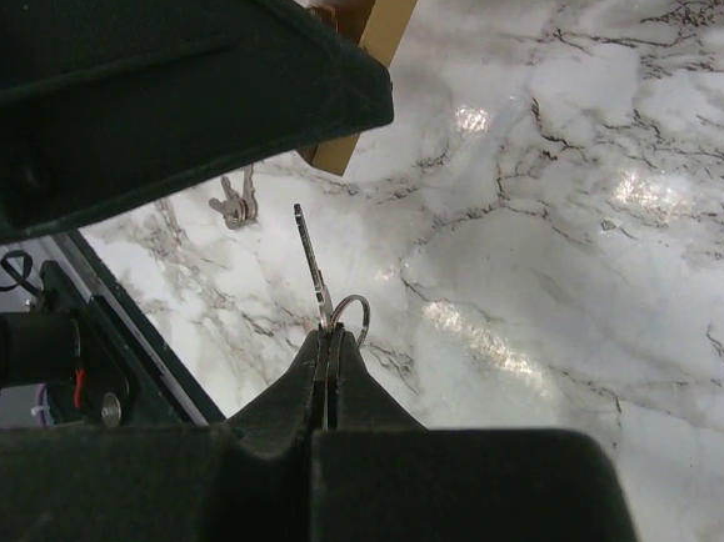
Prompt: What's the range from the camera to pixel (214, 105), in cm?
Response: Somewhere near 9.7cm.

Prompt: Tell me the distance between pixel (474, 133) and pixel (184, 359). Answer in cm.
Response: Approximately 25.0cm.

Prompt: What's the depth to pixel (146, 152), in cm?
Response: Depth: 9.6cm.

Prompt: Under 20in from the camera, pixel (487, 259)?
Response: yep

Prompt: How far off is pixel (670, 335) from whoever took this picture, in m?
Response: I'd say 0.175m.

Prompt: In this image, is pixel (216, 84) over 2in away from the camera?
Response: yep

